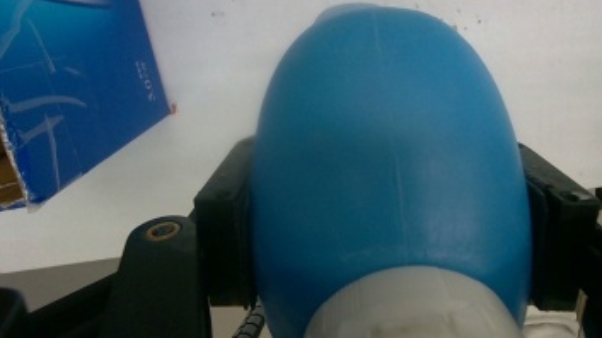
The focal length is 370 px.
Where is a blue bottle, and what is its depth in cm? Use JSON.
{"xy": [387, 159], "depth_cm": 6.9}
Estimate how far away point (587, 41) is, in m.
0.340
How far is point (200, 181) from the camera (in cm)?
35.9
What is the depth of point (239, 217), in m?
0.074
